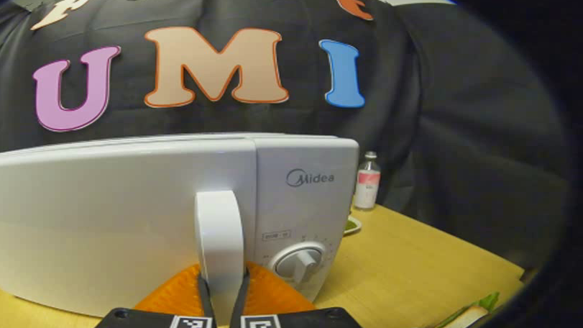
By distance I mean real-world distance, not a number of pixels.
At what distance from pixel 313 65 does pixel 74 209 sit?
654 mm

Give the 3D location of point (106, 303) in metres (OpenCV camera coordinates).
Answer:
(-0.143, 0.133, 0.108)

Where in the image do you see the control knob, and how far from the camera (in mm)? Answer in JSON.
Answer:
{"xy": [300, 262], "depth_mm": 148}

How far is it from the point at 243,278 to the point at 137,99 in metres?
0.596

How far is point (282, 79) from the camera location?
59.0cm

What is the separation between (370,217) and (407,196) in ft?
1.116

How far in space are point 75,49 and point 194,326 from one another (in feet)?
2.509

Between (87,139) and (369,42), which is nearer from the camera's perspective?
(87,139)

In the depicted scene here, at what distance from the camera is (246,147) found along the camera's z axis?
12.2cm

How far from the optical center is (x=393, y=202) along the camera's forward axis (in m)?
0.791

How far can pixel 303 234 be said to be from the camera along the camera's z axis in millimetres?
154

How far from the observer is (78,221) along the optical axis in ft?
0.293

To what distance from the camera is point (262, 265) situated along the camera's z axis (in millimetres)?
145

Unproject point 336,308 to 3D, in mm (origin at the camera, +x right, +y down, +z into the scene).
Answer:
(24, 66, 78)

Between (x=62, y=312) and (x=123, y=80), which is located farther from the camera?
(x=123, y=80)

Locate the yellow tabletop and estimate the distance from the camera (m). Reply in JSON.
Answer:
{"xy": [415, 260], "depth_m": 0.340}

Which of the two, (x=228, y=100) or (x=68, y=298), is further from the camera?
(x=228, y=100)

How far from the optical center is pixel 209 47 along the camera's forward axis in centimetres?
52.9

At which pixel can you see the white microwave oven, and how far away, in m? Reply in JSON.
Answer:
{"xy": [111, 219], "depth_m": 0.099}

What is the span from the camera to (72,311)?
106 millimetres
